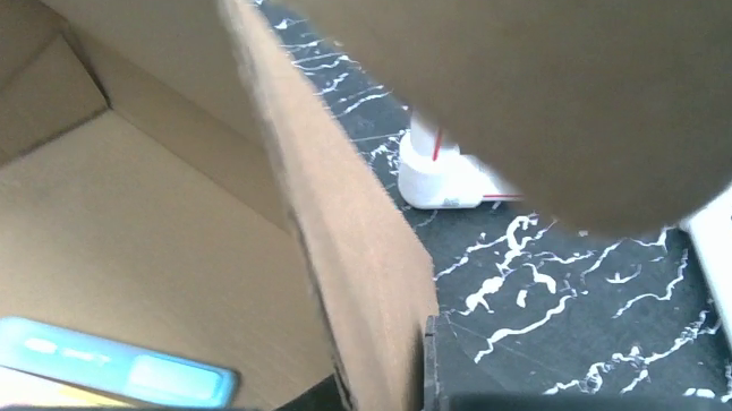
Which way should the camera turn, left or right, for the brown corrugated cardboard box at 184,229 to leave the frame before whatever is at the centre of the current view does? Right
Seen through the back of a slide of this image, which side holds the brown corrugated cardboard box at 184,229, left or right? Right
